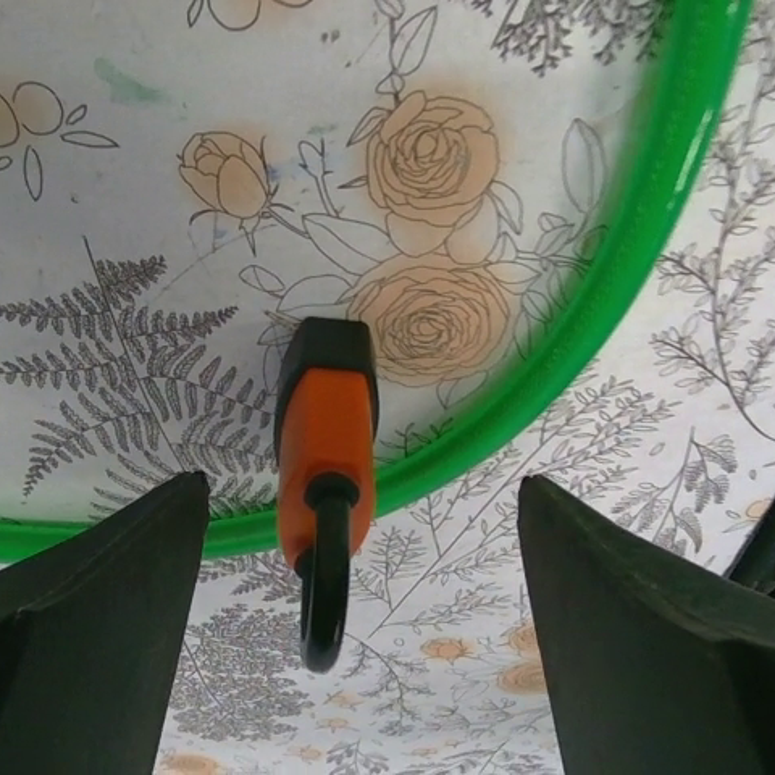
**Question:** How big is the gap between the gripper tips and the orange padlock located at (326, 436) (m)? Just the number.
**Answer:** 0.016

